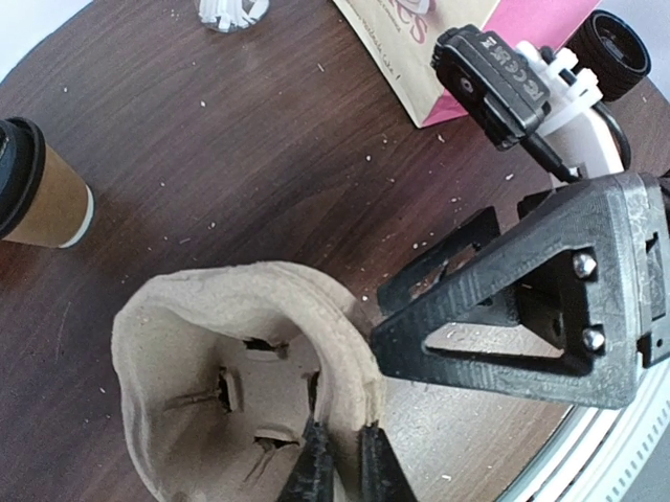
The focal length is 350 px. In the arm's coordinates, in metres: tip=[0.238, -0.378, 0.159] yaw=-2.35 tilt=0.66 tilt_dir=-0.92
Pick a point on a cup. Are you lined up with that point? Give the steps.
Cup: pixel (47, 204)
Spot straight below the gripper: (327, 382)
Offset right in the image: about -0.197 m
Offset up in the image: about 0.108 m
Image right, in the arm's axes = (cos(yaw), sin(yaw)) = (cos(-2.35), sin(-2.35)) = (-0.703, -0.711)
Image up, in the arm's axes = (-sin(yaw), cos(yaw)) = (0.711, -0.703)
Move = offset right * image right + offset up * image up = -0.197 * (-0.703, -0.711) + 0.108 * (0.711, -0.703) = (0.215, 0.064) m
Target = tip + move = (0.238, -0.378) + (0.215, 0.064) = (0.453, -0.314) m
Distance to move = sqrt(0.215^2 + 0.064^2) = 0.224 m
Lined up (within 0.02 m)? 0.224 >= 0.02, so no
